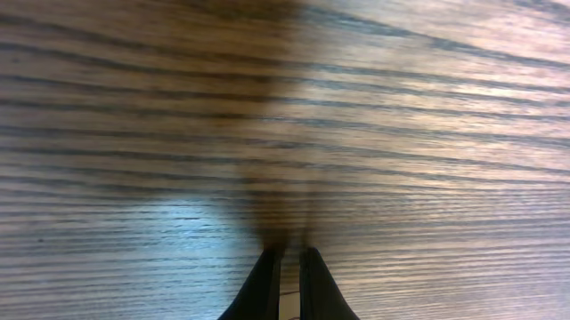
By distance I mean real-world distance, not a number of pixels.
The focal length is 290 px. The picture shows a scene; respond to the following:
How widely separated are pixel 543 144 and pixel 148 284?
132 mm

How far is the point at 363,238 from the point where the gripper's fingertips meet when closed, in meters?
0.029

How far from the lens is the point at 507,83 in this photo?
0.072 meters

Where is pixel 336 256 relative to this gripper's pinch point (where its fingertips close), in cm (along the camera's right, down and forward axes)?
(1.9, 0.0, 0.6)

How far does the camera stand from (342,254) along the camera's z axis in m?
0.102

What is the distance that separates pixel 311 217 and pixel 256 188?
2.1 cm

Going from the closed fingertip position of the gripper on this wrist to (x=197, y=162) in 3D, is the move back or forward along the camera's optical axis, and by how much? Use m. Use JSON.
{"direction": "back", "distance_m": 0.024}

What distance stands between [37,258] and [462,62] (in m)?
0.123

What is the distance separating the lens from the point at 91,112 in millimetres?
60

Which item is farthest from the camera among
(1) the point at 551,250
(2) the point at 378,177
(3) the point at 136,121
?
(1) the point at 551,250

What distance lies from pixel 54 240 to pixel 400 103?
98mm

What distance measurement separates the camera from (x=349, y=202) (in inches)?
3.45

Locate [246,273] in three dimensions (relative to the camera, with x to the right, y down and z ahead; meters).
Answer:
(-0.014, 0.039, 0.099)

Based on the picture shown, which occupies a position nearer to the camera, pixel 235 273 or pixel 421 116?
pixel 421 116

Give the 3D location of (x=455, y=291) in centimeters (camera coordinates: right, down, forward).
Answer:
(7.8, 6.0, 13.2)

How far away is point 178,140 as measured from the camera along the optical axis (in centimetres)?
6.7

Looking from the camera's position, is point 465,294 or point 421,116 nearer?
point 421,116

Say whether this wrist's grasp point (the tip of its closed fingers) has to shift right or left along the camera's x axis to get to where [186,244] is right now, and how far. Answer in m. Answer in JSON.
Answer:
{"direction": "left", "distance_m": 0.029}

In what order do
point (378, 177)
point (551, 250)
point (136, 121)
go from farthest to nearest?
point (551, 250) > point (378, 177) > point (136, 121)

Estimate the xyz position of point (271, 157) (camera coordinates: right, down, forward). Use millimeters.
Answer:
(-4, -1, 74)

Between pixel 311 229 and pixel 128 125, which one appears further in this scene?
pixel 311 229

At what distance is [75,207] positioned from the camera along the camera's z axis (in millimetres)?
73

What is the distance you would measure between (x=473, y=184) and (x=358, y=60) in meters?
0.061

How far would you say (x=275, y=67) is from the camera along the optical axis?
0.061 meters

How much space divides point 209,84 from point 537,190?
0.372ft

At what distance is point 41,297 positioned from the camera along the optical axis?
0.295 ft

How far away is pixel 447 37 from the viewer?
0.063 meters
